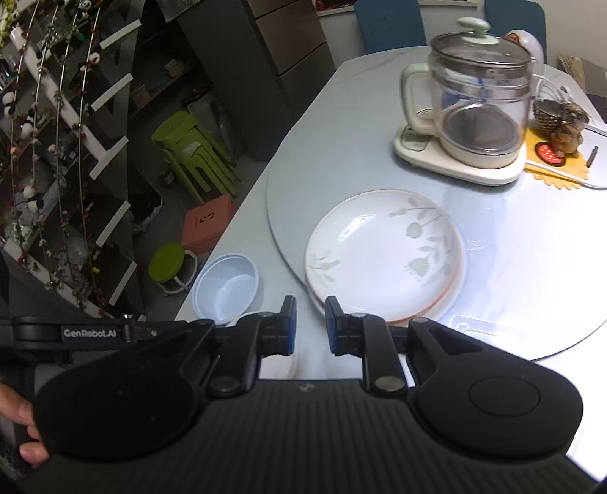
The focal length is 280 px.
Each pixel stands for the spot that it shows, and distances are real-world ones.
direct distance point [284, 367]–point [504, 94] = 18.1 inches
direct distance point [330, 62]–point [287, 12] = 20.0 inches
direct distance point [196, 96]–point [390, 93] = 83.3 inches
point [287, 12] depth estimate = 47.0 inches
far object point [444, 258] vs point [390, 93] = point [390, 93]
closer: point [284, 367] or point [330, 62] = point [284, 367]
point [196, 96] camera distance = 85.1 inches
